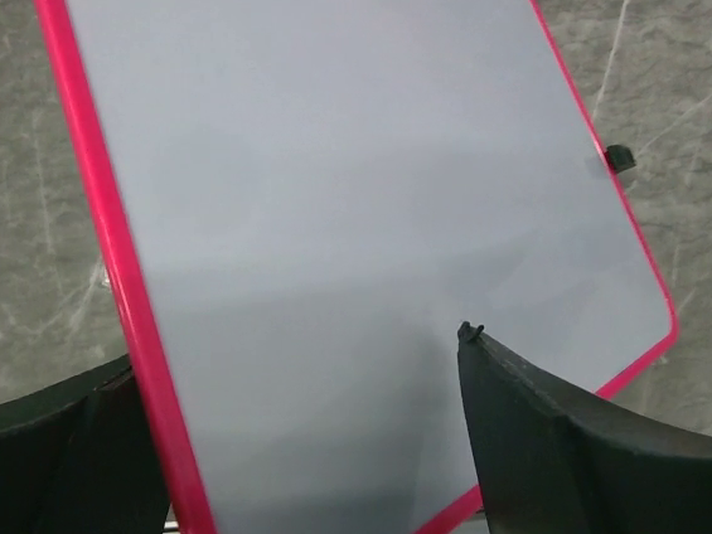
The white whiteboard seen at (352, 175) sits 0.168 m from the camera.
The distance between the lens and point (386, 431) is 0.143 m.
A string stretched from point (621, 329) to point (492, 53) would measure 0.154 m.
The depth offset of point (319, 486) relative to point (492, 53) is -0.130 m.
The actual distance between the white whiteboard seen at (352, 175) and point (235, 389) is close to 0.082 m.
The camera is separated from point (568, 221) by 0.247 m.
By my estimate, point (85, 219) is 0.314 m from the camera.
